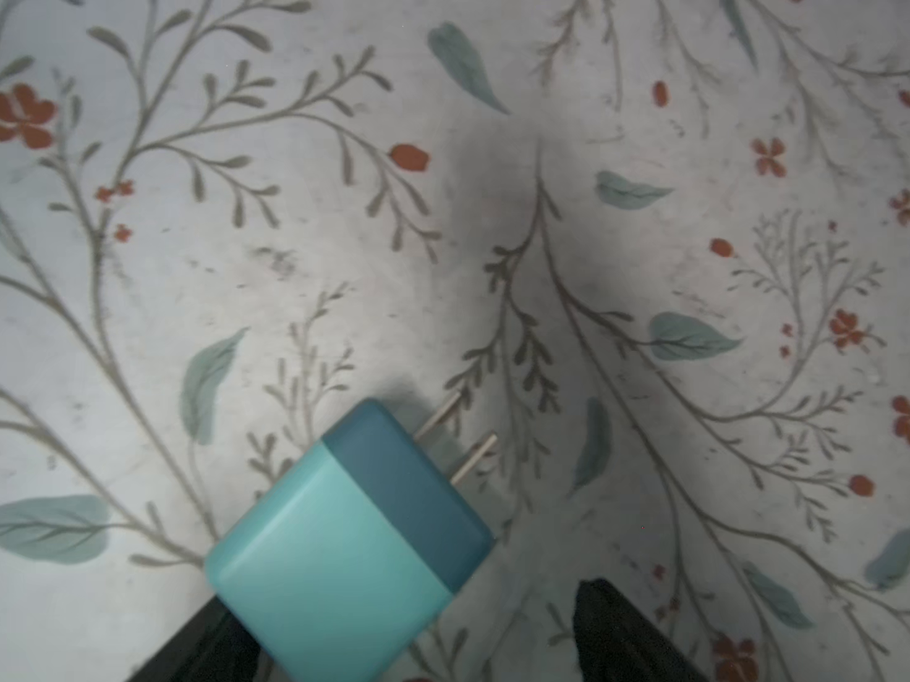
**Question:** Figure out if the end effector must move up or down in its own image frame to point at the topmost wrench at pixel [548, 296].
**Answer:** Topmost wrench not visible

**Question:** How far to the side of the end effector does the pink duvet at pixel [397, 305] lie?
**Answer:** Not in the image

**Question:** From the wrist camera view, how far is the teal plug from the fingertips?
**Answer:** 0.030 m

